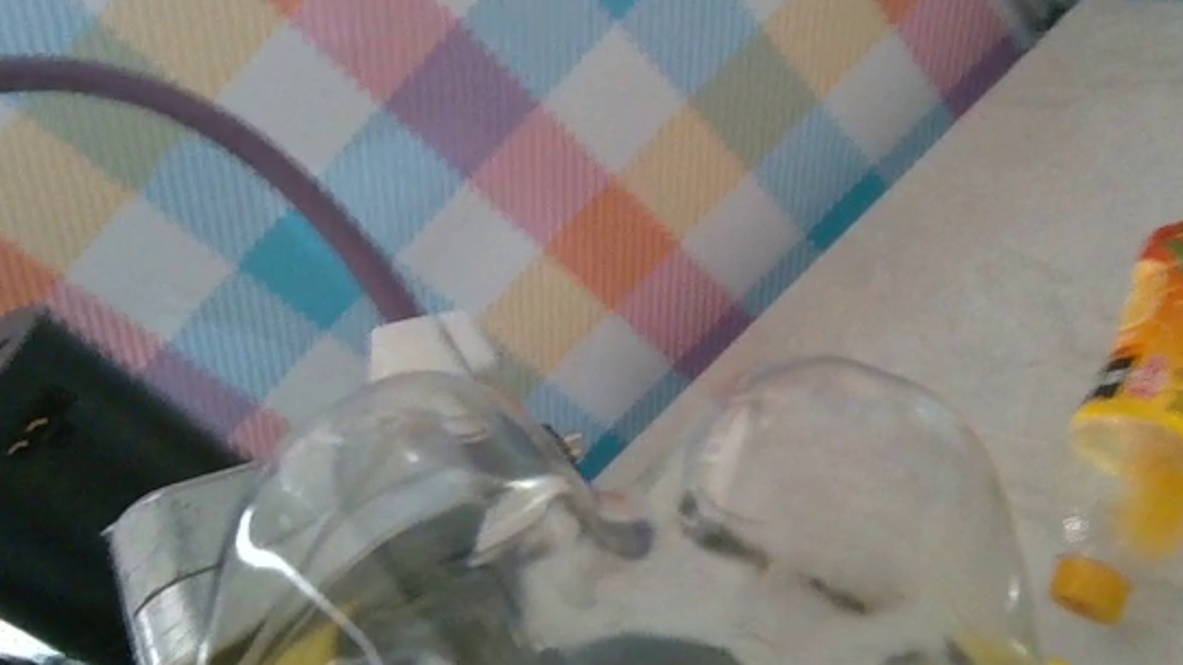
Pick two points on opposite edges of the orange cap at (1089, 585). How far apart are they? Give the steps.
Real span ≈ 2.5 cm
Edges: (1080, 613), (1099, 560)
Span in pixels = √((1099 − 1080)² + (613 − 560)²) = 56 px
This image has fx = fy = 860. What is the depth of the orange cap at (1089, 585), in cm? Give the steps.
Distance from the camera = focal length × real span ÷ span in pixels = 860 × 2.5 ÷ 56 = 38.4 cm
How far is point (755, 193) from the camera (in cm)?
77.2
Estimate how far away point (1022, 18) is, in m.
0.77
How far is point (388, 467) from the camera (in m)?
0.11
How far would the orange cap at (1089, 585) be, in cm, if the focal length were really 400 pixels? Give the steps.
Distance from the camera = focal length × real span ÷ span in pixels = 400 × 2.5 ÷ 56 = 17.9 cm
